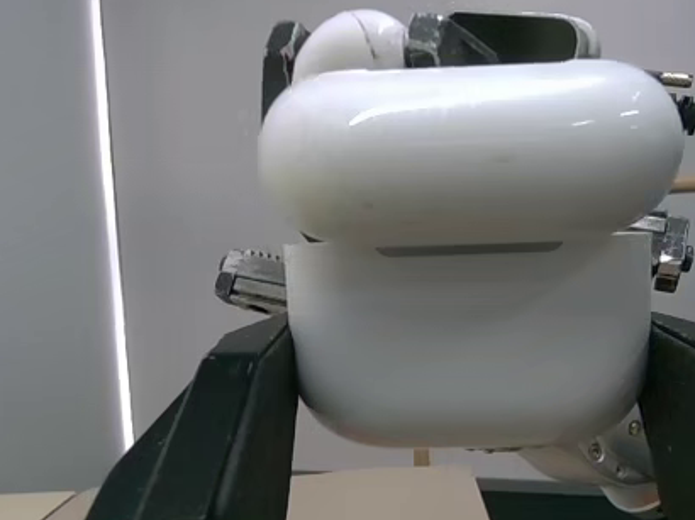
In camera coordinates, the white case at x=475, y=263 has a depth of 8.5 centimeters.
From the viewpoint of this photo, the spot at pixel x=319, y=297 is 9.1 centimeters away.
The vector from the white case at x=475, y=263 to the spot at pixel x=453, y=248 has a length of 0.3 centimeters.
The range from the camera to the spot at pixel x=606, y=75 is 7.3 centimeters.
